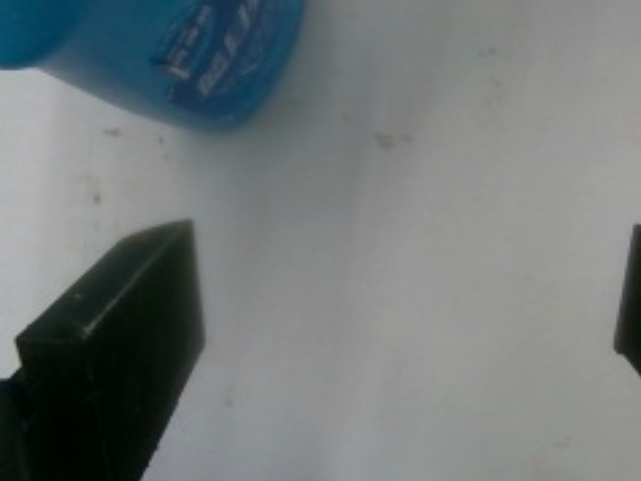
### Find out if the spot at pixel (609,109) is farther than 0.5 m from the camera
no

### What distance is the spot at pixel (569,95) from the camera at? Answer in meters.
0.253

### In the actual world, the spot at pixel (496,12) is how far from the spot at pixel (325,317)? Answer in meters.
0.157

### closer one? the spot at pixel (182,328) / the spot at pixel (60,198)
spot at pixel (182,328)

